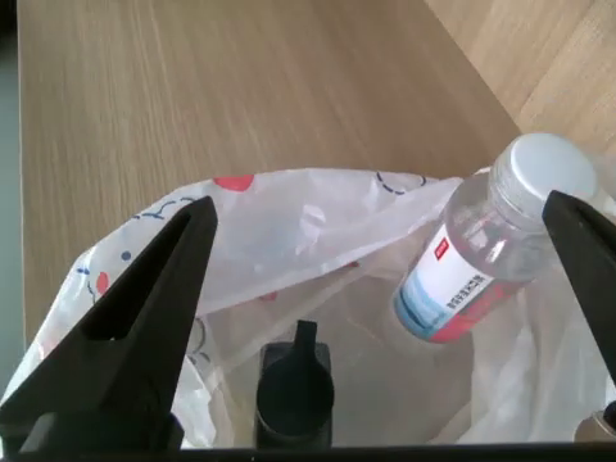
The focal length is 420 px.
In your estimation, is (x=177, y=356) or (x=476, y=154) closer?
(x=177, y=356)

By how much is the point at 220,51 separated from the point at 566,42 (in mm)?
346

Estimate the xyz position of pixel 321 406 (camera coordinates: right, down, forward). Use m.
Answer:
(0.006, 0.072, 0.172)

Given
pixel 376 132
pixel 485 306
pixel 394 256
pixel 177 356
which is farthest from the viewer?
pixel 376 132

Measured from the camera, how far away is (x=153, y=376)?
0.083 m

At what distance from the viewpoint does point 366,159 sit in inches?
15.74

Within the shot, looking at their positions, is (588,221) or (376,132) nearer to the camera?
(588,221)

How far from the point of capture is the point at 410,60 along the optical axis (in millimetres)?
477

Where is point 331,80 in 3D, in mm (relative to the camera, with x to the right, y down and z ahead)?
(27, -164, 453)

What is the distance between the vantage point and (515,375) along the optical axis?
24.2cm

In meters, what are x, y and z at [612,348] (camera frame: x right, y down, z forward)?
(0.067, 0.026, 0.086)

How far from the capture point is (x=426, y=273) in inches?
8.85

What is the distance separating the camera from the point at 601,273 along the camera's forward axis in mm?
89

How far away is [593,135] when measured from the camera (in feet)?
1.121

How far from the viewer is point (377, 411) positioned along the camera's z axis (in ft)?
0.969

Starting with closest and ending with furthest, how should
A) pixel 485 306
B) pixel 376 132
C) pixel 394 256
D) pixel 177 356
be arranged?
1. pixel 177 356
2. pixel 485 306
3. pixel 394 256
4. pixel 376 132

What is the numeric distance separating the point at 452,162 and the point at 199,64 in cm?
28.3

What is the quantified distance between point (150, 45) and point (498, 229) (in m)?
0.434

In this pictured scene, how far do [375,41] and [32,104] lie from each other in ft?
1.188

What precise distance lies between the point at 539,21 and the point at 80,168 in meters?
0.438

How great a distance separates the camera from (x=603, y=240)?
0.092m

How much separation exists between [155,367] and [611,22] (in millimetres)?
402

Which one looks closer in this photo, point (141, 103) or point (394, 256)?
point (394, 256)
